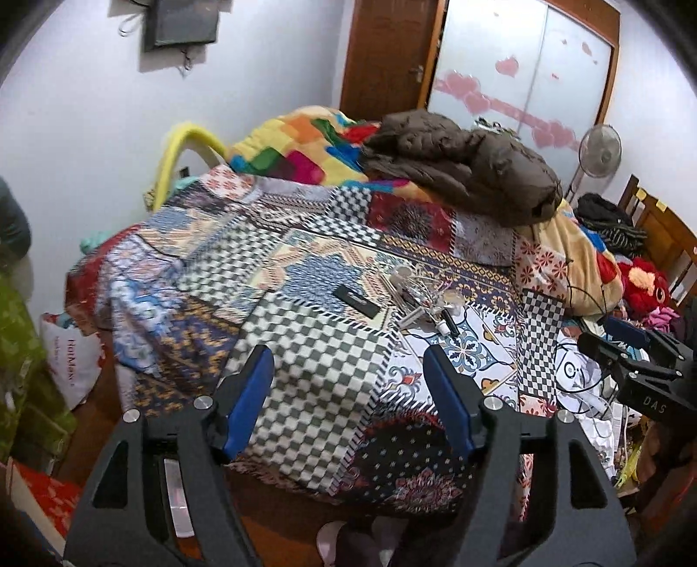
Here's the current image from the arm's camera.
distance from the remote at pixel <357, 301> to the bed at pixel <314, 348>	10cm
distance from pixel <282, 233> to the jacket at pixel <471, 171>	43cm
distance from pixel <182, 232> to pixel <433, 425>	54cm
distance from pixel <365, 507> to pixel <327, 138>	96cm
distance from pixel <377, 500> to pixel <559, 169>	259cm
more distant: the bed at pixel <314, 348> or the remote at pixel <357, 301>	the remote
